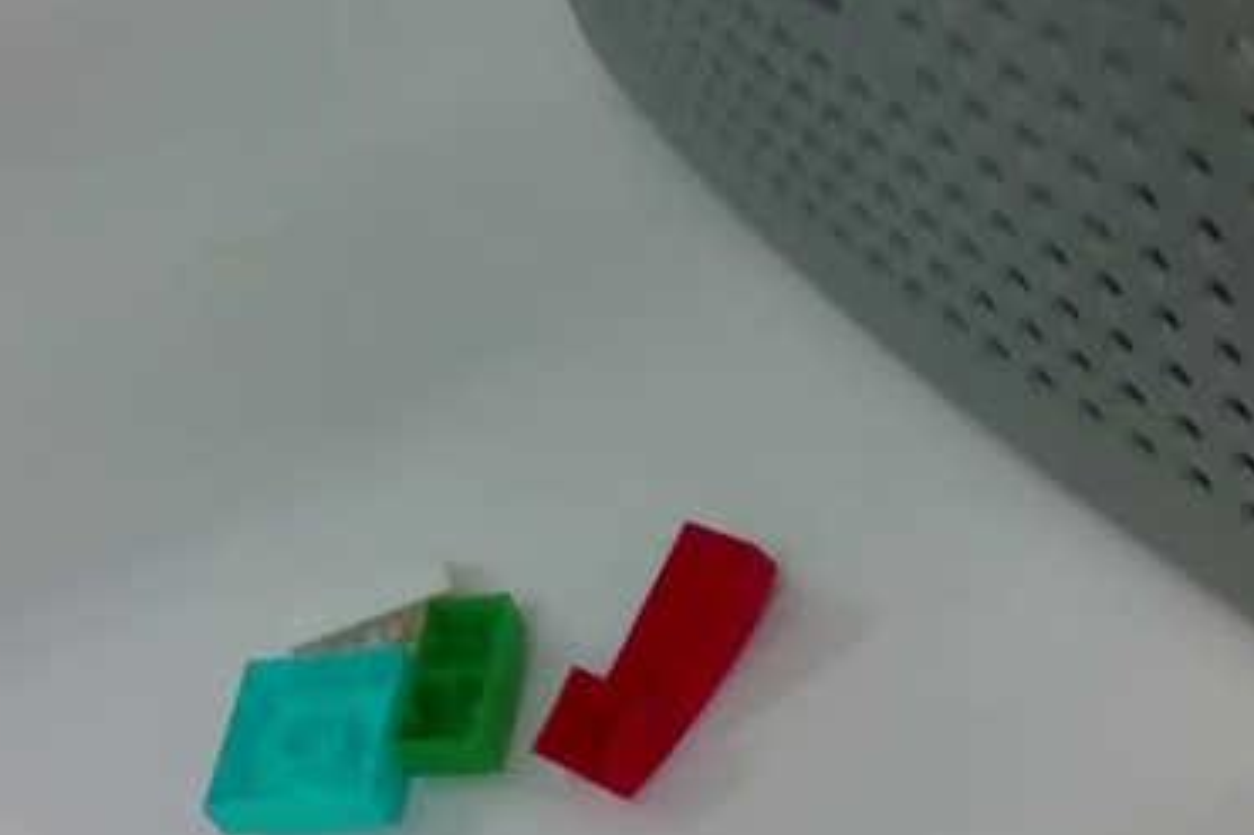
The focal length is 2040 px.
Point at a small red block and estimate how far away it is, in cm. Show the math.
Position in the image: (613, 728)
Edges: (576, 772), (746, 545)
Size in the image = sqrt((746 - 576)^2 + (772 - 545)^2) = 284 px
Actual size ≈ 4.8 cm
Distance = focal length * actual size / size in the image = 2040 * 4.8 / 284 = 34.5 cm
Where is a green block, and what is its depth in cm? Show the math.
Position in the image: (471, 657)
Edges: (415, 676), (518, 695)
Size in the image = sqrt((518 - 415)^2 + (695 - 676)^2) = 105 px
Actual size ≈ 1.8 cm
Distance = focal length * actual size / size in the image = 2040 * 1.8 / 105 = 35.0 cm
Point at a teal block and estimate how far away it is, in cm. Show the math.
Position in the image: (312, 735)
Edges: (307, 657), (307, 833)
Size in the image = 833 - 657 = 176 px
Actual size ≈ 3.1 cm
Distance = focal length * actual size / size in the image = 2040 * 3.1 / 176 = 35.9 cm
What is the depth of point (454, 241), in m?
0.448
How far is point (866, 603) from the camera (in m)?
0.337
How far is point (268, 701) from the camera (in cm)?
35.7
